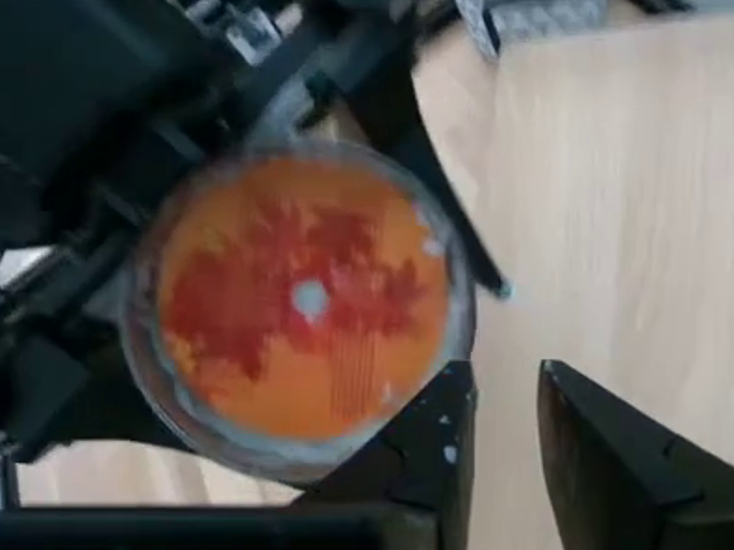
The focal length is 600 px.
Depth estimate for point <490, 486>, please. Report lengths in metres. Answer: around 0.261 m
whats closer to the camera point <629, 162> or point <78, 36> Answer: point <78, 36>
what's the real distance point <480, 519> to point <78, 36>
Report lengths in metres. Answer: around 0.233 m
Guess how far point <480, 519> is from the lens. Report lengths in metres. Answer: around 0.257 m
Measure point <143, 12> to point <119, 32>, straight line. Report lengths in metres. Answer: around 0.007 m
